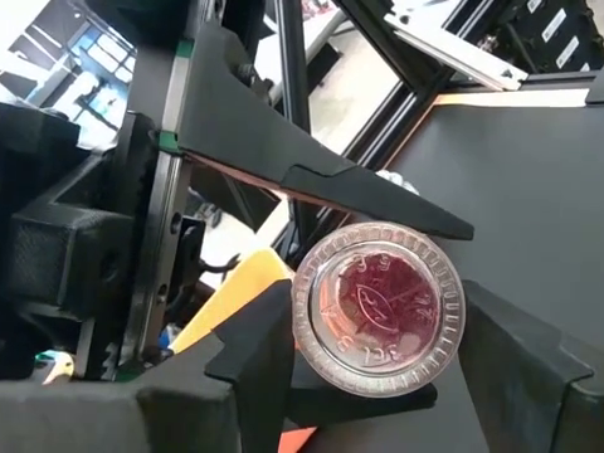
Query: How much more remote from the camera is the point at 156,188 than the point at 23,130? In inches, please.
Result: 0.9 inches.
